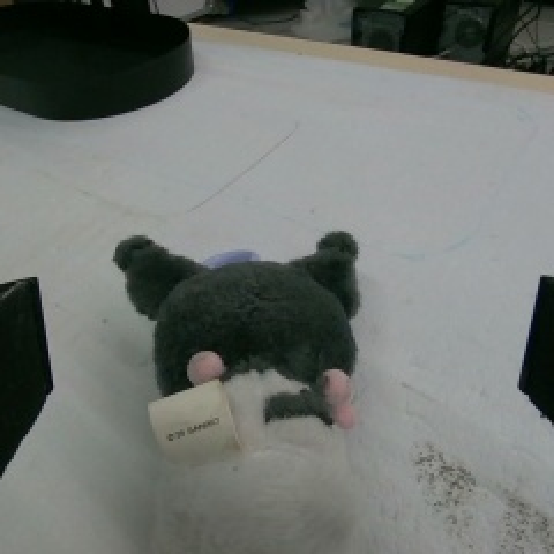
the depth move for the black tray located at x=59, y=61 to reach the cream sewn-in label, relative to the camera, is closer
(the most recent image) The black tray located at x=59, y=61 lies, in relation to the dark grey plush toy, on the left side of it in the image.
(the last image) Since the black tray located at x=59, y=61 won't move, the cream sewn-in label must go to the left in the image to meet it.
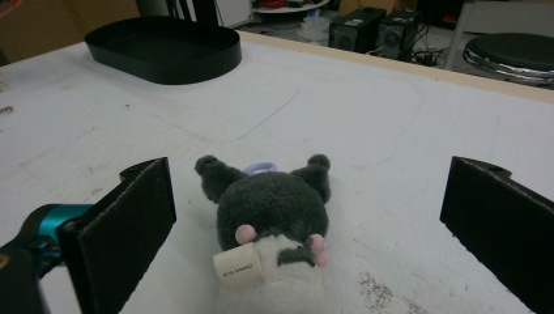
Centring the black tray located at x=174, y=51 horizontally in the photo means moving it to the right.
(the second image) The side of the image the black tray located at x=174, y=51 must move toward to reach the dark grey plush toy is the right.
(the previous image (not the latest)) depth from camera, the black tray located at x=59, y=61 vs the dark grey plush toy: farther
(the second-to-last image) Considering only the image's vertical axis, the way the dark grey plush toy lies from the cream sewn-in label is up.
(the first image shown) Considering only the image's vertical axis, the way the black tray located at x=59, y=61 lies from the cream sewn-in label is up.
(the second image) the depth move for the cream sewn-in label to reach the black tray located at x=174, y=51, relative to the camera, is farther
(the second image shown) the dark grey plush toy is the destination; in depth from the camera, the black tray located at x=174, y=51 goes closer
